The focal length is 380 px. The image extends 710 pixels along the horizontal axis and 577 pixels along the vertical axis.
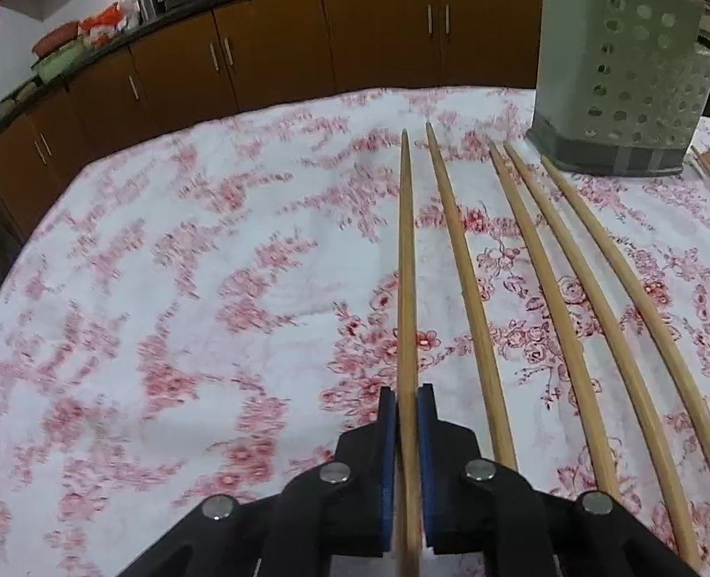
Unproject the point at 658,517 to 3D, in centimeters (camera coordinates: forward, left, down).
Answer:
(8.3, -10.4, 8.1)

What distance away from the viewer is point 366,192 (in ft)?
0.726

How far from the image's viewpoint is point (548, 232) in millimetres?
180

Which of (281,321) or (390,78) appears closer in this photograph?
(281,321)

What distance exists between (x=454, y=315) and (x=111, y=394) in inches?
6.64

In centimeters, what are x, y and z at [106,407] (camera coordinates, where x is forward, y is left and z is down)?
(15.0, 12.3, 5.5)

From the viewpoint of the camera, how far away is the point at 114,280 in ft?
0.688

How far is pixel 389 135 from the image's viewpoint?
0.875 feet

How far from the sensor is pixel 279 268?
0.190 m

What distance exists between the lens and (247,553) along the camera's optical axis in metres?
0.063

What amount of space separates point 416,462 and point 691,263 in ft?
0.608

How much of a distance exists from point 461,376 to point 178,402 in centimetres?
11.9

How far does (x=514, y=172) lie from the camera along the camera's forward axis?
0.721 feet

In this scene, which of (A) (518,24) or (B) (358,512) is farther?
(A) (518,24)

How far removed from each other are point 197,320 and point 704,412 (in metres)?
0.234

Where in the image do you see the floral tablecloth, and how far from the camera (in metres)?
[174,284], 0.196 metres

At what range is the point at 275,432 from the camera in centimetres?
13.3

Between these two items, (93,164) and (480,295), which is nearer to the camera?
(480,295)

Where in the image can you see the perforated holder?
(618, 80)
